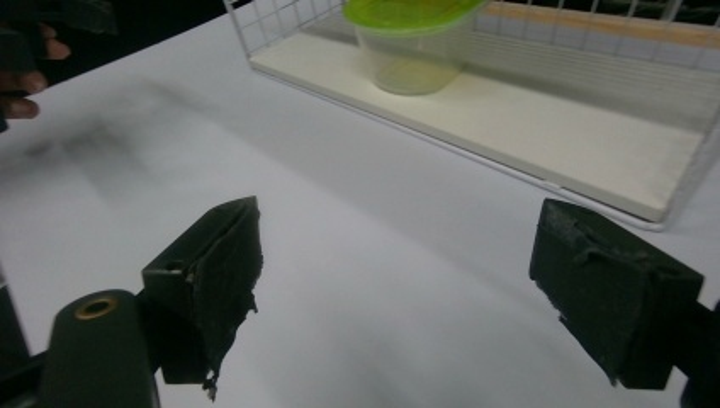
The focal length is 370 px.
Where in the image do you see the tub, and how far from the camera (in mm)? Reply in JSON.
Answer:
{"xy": [411, 41], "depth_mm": 262}

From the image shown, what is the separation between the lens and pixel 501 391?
6.11 inches

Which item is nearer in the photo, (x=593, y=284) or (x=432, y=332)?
(x=593, y=284)

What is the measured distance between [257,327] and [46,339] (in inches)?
4.88

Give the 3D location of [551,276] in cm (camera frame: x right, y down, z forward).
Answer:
(4.5, 1.7, 8.7)

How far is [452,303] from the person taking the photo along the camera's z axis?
18.6cm

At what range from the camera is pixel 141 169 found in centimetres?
31.1

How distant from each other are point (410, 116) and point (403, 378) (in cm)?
18.8

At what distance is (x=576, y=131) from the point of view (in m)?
0.241

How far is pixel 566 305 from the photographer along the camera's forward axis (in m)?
0.082

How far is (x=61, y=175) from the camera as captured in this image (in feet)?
1.058

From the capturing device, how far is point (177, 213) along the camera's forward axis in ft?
0.872

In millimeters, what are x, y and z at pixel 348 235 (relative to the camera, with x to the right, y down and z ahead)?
(-6, 20, 228)

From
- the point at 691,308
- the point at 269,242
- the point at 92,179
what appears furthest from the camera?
the point at 92,179

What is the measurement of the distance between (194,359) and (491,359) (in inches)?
5.45

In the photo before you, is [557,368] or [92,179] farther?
[92,179]

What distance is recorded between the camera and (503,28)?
36.4 centimetres

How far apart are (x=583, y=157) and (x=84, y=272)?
32.5 centimetres
